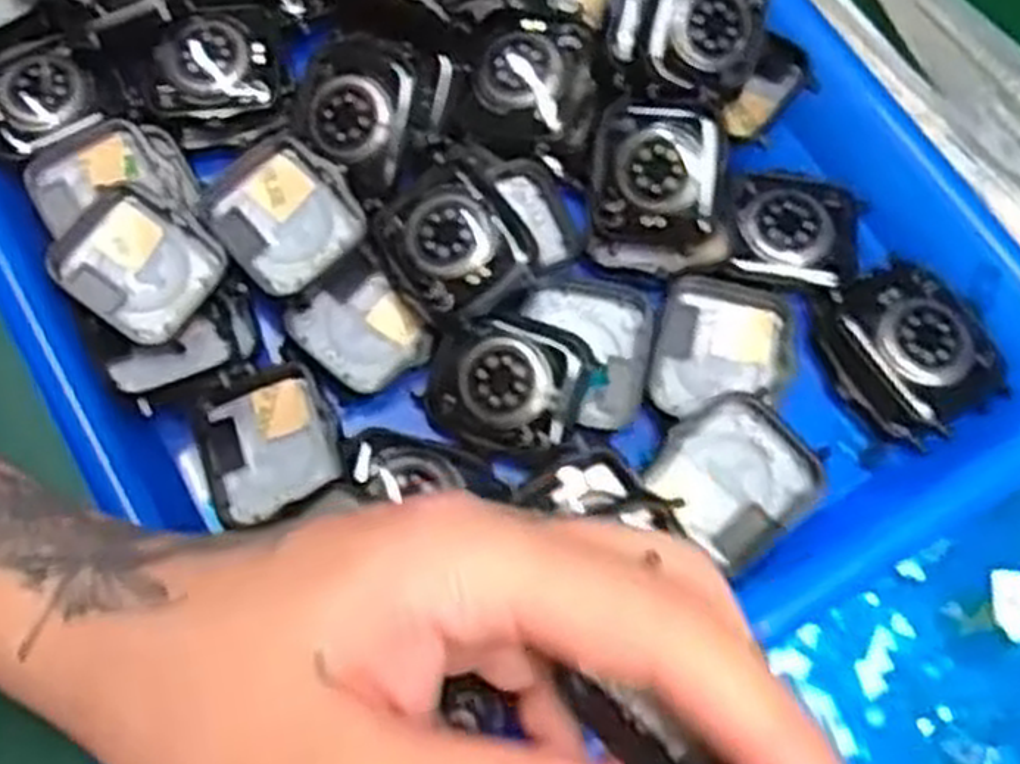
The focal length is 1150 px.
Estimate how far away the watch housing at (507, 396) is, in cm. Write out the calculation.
Edges: (425, 388), (586, 388)
Real size ~ 4.4 cm
Apparent size = 586 - 425 = 161 px
Distance from the camera = focal length * real size / apparent size = 1150 * 4.4 / 161 = 31.4 cm
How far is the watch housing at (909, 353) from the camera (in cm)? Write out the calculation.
Edges: (852, 279), (948, 433)
Real size ~ 5.1 cm
Apparent size = sqrt((948 - 852)**2 + (433 - 279)**2) = 181 px
Distance from the camera = focal length * real size / apparent size = 1150 * 5.1 / 181 = 32.4 cm
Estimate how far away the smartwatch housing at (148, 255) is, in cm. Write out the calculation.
Edges: (82, 215), (198, 310)
Real size ~ 4.2 cm
Apparent size = sqrt((198 - 82)**2 + (310 - 215)**2) = 150 px
Distance from the camera = focal length * real size / apparent size = 1150 * 4.2 / 150 = 32.2 cm
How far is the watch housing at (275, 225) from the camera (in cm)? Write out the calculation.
Edges: (238, 157), (329, 269)
Real size ~ 4.2 cm
Apparent size = sqrt((329 - 238)**2 + (269 - 157)**2) = 144 px
Distance from the camera = focal length * real size / apparent size = 1150 * 4.2 / 144 = 33.5 cm
